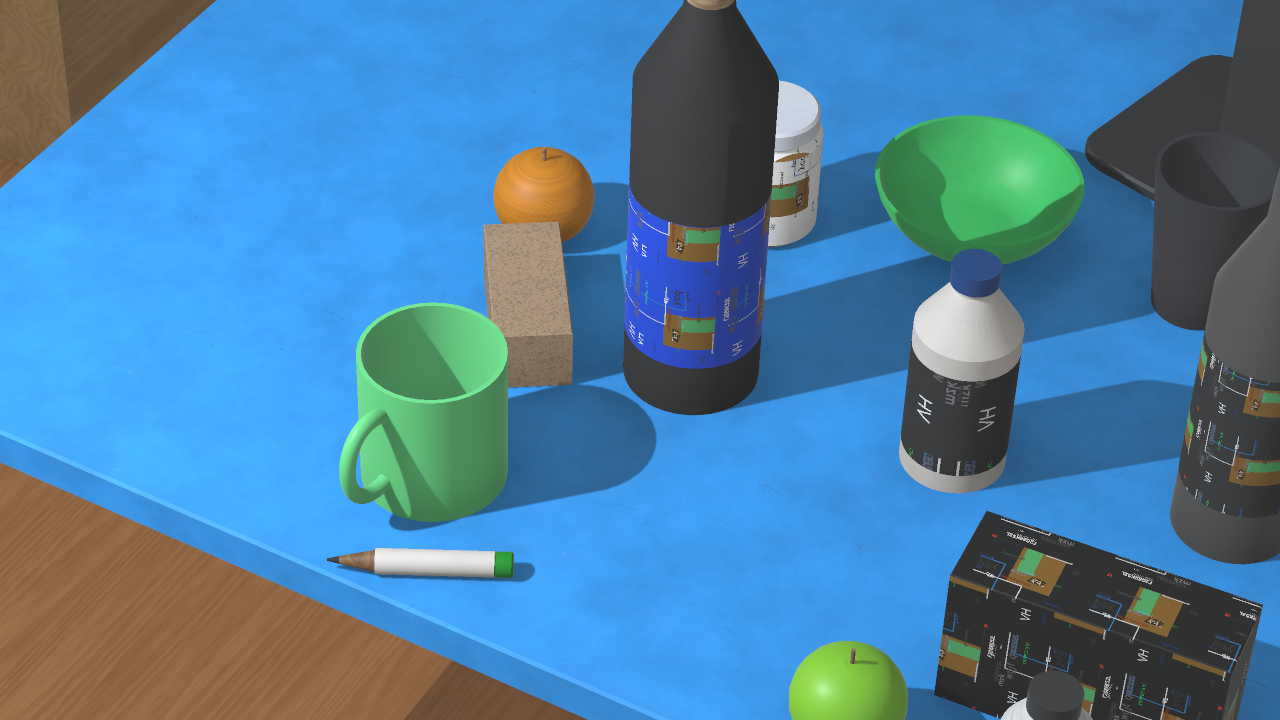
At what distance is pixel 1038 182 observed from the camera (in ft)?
7.175

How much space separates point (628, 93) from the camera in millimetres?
2283

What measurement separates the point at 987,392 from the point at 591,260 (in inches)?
13.16

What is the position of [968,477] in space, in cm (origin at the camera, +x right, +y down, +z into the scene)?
(20.4, 7.3, 197.7)

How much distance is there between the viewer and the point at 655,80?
188.5 cm

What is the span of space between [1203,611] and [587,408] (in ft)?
1.466

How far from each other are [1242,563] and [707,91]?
0.439 m

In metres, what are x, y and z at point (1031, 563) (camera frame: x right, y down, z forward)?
(0.221, 0.115, 1.800)

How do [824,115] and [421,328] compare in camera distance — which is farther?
[824,115]

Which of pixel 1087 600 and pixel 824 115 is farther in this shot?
pixel 824 115

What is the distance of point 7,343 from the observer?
6.775 feet

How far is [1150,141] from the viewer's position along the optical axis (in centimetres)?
224.2

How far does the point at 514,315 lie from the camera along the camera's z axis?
203.1cm

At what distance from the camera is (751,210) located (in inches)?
76.21

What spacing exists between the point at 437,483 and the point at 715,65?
1.002ft

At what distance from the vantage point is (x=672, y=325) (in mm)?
1985

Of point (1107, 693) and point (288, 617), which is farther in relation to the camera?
point (288, 617)
